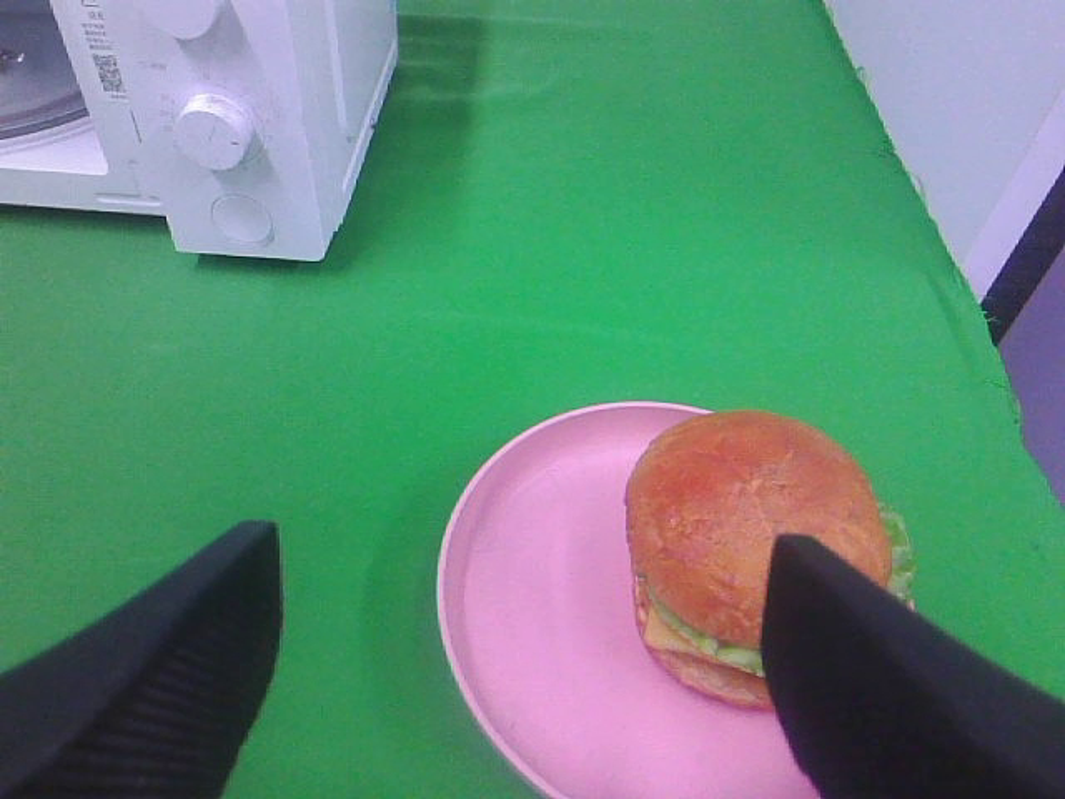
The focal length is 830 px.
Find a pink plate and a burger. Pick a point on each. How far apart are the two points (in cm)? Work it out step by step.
Pink plate: pixel (533, 623), depth ≈ 37.1 cm
Burger: pixel (752, 558), depth ≈ 30.4 cm
Offset across the image ≈ 9.1 cm
Depth offset = 37.1 − 30.4 = 6.7 cm
Straight-line distance = √(offset across the image² + depth offset²) = √(9.1² + 6.7²) = 11.3 cm
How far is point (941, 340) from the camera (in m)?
0.534
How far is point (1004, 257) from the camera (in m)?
0.588
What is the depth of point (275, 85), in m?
0.443
